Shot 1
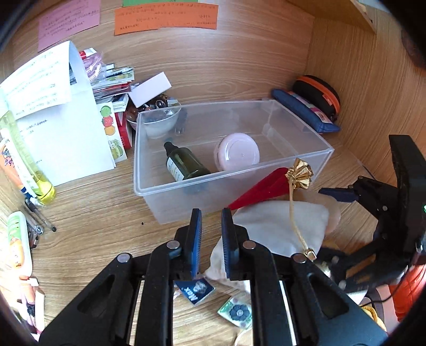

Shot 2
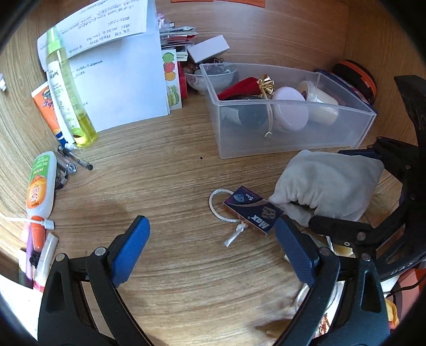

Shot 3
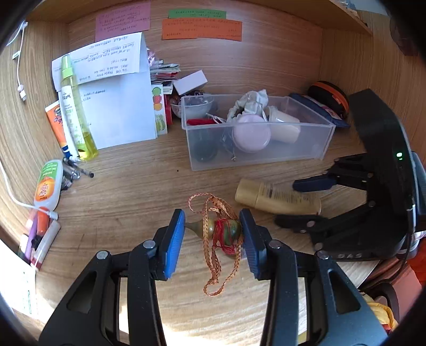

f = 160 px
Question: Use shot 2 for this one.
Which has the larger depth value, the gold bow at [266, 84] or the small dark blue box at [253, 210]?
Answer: the gold bow

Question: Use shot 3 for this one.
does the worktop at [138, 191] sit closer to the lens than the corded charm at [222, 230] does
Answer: no

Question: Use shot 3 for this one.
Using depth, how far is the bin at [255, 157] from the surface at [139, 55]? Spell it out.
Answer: two hundred thirty-five millimetres

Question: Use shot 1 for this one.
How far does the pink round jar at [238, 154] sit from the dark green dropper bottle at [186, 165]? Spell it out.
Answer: sixty-five millimetres

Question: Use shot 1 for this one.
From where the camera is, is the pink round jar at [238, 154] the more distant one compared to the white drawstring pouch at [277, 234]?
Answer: yes

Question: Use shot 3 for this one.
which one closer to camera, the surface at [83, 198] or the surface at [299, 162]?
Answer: the surface at [83, 198]

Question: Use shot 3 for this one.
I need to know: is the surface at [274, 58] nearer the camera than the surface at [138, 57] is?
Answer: no

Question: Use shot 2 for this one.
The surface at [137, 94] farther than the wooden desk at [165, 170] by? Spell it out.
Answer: forty-one millimetres

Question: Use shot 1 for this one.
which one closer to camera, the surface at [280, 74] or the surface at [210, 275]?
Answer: the surface at [210, 275]

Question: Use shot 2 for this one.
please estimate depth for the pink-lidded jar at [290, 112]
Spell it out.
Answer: one hundred forty-one millimetres

